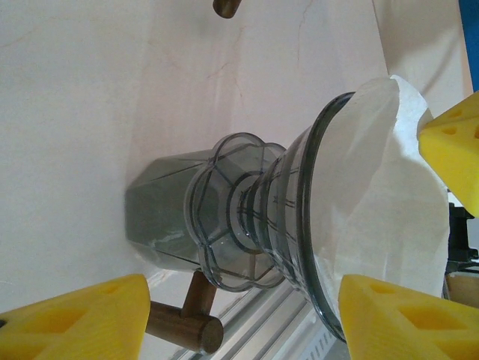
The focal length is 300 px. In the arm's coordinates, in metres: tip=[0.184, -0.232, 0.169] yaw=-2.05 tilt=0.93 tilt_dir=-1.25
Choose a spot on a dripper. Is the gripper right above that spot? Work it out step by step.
Dripper: at (288, 203)
Where the gripper would land: (94, 256)
Error right in the picture ≈ 0.016 m
Error up in the picture ≈ 0.028 m
Picture right, in the arm's axes = (cos(yaw), sin(yaw)) = (cos(-2.05), sin(-2.05)) = (-0.461, -0.887)
Picture up, in the arm's axes = (-sin(yaw), cos(yaw)) = (0.887, -0.461)
Move = error right × picture right + error up × picture up = 0.016 × (-0.461, -0.887) + 0.028 × (0.887, -0.461) = (0.017, -0.027) m
Target = tip + move = (0.184, -0.232) + (0.017, -0.027) = (0.201, -0.259) m
Length of the move = √(0.017² + (-0.027)²) = 0.032 m
Lined up (within 0.02 m)? 0.032 ≥ 0.02, so no
